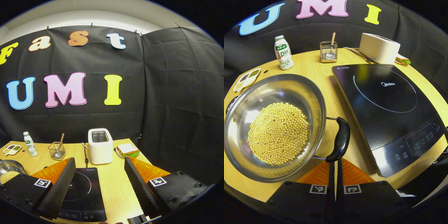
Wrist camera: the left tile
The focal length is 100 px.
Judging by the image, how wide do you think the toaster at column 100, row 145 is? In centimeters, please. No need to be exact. 12 centimeters
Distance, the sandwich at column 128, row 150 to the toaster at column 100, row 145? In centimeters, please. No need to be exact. 21 centimeters
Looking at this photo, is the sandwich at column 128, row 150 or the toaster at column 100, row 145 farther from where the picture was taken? The sandwich
